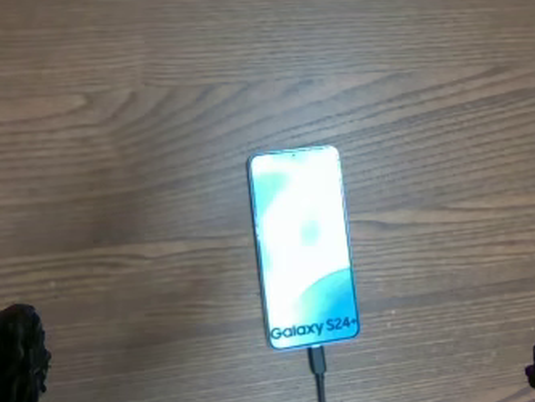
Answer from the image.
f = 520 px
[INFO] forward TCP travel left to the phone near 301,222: 11.3in
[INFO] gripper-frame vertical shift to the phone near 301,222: down 6.7in
